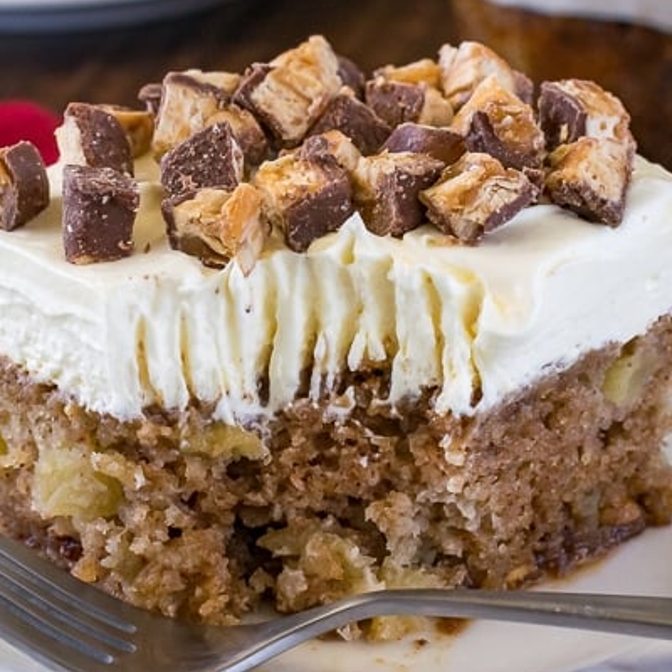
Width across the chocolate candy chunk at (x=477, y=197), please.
The physical width of the chocolate candy chunk at (x=477, y=197) comes out to 0.5 inches.
